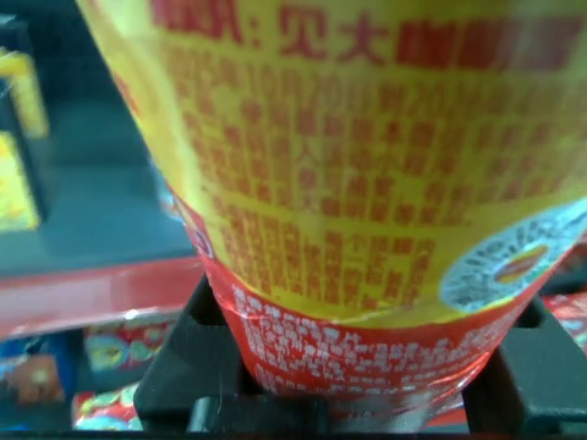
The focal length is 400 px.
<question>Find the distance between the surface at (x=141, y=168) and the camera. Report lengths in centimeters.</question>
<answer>37.9cm</answer>
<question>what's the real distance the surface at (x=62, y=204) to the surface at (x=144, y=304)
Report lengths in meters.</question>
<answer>0.106m</answer>
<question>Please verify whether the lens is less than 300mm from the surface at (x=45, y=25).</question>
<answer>Nope</answer>
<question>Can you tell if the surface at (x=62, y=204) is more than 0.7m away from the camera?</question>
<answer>Nope</answer>
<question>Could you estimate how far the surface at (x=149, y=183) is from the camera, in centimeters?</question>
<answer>36.1cm</answer>
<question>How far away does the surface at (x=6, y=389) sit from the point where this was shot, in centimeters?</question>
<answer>55.4cm</answer>
